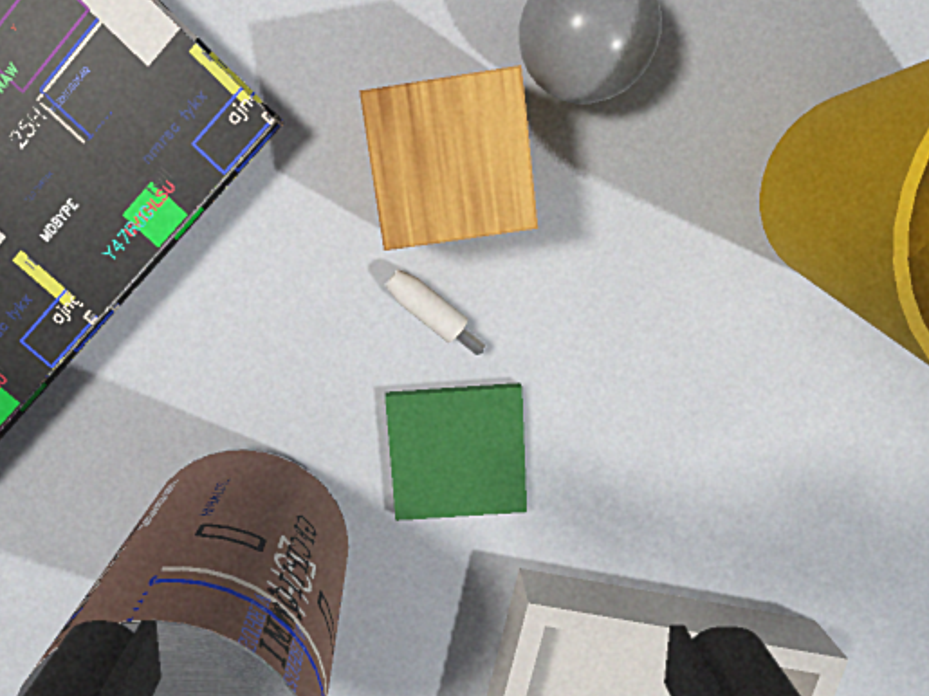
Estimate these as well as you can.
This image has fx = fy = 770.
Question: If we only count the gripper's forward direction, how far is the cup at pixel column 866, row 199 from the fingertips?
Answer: 79 millimetres

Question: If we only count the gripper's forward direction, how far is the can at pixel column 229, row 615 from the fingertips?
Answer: 60 millimetres

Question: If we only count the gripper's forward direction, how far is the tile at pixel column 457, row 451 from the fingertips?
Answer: 153 millimetres

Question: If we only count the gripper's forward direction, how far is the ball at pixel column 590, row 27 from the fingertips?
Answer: 118 millimetres

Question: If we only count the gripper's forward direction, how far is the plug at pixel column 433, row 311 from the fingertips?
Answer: 147 millimetres

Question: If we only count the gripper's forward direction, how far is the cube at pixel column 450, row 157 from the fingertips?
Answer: 114 millimetres

